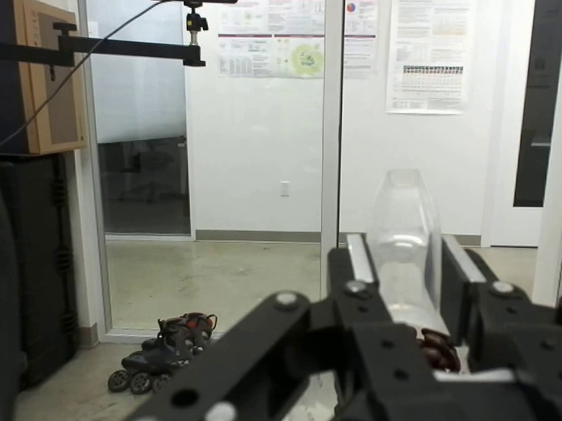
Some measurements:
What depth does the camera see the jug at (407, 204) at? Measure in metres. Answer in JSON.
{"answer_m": 0.17}
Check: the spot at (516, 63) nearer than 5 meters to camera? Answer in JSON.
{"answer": true}
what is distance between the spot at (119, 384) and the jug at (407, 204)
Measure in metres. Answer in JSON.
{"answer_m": 2.08}
